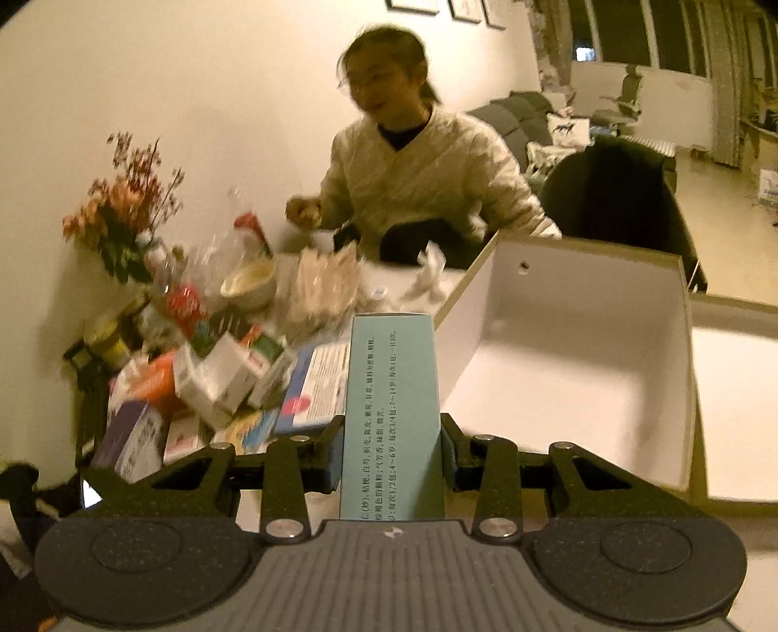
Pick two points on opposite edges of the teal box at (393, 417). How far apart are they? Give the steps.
True size ≈ 3.2 cm
Edges: (344, 417), (439, 417)
Size in pixels = 439 - 344 = 95 px
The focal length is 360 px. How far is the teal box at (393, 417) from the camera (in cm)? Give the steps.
Distance = focal length × true size / size in pixels = 360 × 3.2 / 95 = 12.1 cm
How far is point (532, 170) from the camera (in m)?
1.735
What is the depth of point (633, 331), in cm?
39.8
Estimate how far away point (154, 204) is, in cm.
55.8
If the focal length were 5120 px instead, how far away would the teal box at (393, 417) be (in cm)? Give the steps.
Distance = focal length × true size / size in pixels = 5120 × 3.2 / 95 = 172.5 cm
